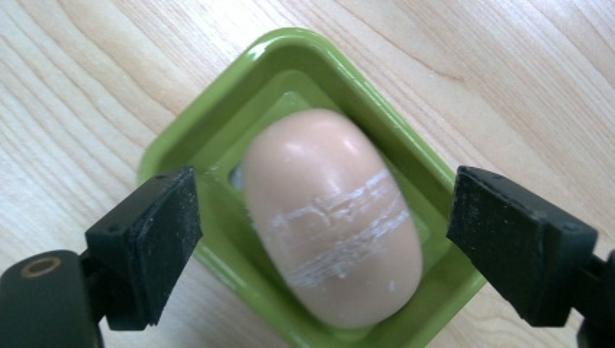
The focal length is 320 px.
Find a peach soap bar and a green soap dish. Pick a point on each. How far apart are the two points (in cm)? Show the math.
Peach soap bar: pixel (329, 218), depth ≈ 11.5 cm
Green soap dish: pixel (218, 123), depth ≈ 13.4 cm
Gap across the image ≈ 5.9 cm
Depth gap = 13.4 - 11.5 = 1.9 cm
Total distance = √(gap across the image² + depth gap²) = √(5.9² + 1.9²) = 6.2 cm
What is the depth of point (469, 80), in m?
0.162
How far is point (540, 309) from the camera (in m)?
0.066
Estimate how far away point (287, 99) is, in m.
0.146
